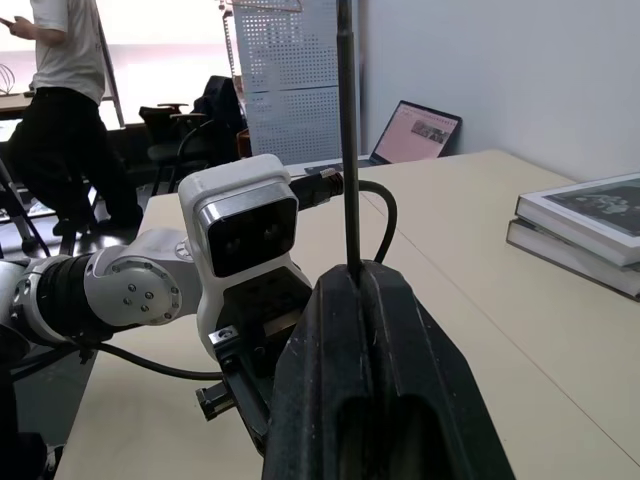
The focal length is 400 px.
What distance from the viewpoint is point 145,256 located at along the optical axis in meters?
0.249

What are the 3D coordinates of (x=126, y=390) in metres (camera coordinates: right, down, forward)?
(-0.168, 0.126, 0.342)

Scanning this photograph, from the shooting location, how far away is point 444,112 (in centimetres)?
108.2

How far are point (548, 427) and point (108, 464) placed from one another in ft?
1.071

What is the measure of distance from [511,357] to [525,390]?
0.038 metres

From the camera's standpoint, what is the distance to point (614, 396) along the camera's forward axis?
1.022 feet

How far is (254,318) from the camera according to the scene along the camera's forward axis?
185 millimetres

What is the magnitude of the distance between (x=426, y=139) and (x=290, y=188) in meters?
1.010

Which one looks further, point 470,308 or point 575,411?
point 470,308

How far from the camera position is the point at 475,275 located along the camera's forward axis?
473 mm

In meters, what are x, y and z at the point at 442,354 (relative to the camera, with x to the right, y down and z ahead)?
(0.021, 0.018, 0.066)

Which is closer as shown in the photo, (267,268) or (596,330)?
(267,268)

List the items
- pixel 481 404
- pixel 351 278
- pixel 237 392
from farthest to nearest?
pixel 237 392 → pixel 351 278 → pixel 481 404

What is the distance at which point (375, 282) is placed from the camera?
7.9 cm

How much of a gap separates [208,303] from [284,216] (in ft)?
0.205

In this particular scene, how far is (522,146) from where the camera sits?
83.7cm

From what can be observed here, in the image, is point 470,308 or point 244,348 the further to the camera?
point 470,308

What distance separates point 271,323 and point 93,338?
17.0cm

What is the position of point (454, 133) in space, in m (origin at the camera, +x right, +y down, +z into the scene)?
(0.361, -0.298, 1.035)

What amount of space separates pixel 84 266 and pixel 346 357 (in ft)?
0.875

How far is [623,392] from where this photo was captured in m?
0.315

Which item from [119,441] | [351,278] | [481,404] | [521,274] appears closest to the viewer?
[481,404]

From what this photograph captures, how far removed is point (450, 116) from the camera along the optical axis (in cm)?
105.0
